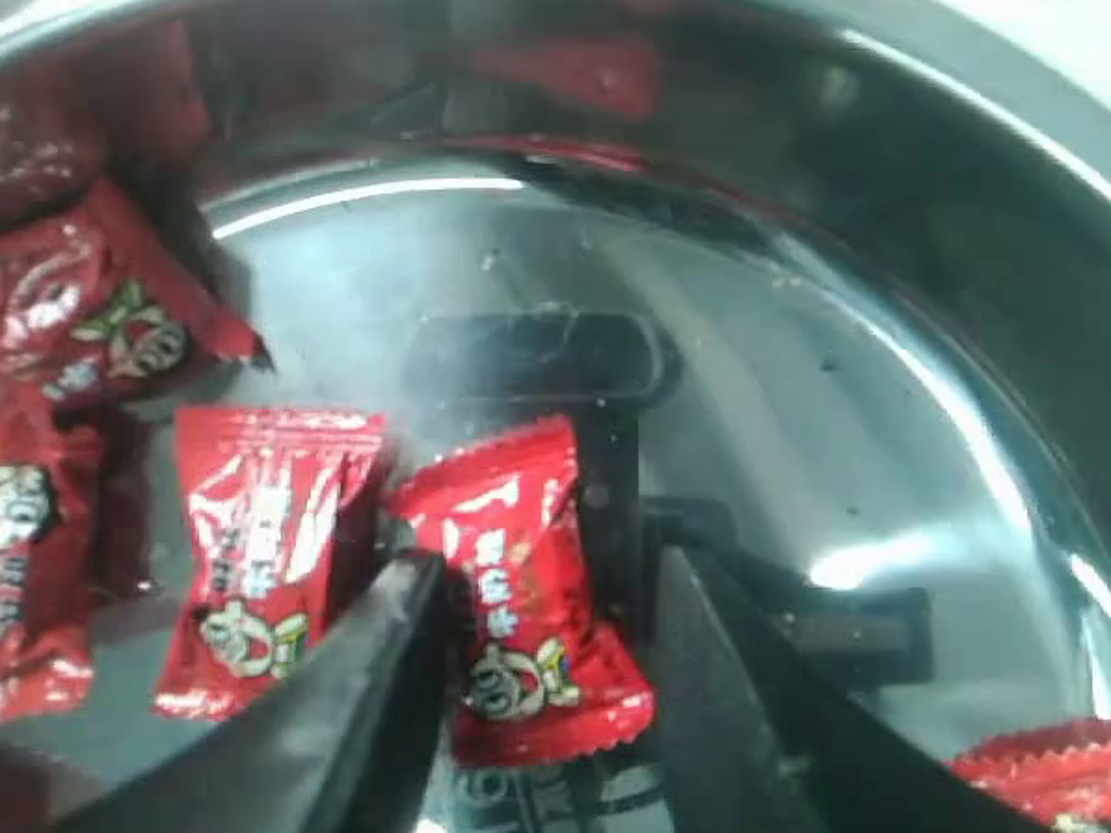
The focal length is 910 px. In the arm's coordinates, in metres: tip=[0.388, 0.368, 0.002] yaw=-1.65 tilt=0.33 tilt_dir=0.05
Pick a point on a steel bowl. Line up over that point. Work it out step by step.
Steel bowl: pixel (899, 296)
Spot straight below the gripper: (556, 613)
Offset right in the image ≈ 0.046 m
Offset up in the image ≈ 0.043 m
Image right, in the arm's axes = (cos(yaw), sin(yaw)) = (cos(-1.65), sin(-1.65)) = (-0.079, -0.997)
Image up, in the arm's axes = (-sin(yaw), cos(yaw)) = (0.997, -0.079)
Move = offset right × image right + offset up × image up = 0.046 × (-0.079, -0.997) + 0.043 × (0.997, -0.079) = (0.039, -0.049) m
Target = tip + move = (0.388, 0.368) + (0.039, -0.049) = (0.427, 0.319) m
Length of the move = √(0.039² + (-0.049)²) = 0.063 m
Lined up before the move (within 0.02 m)? 0.063 ≥ 0.02, so no
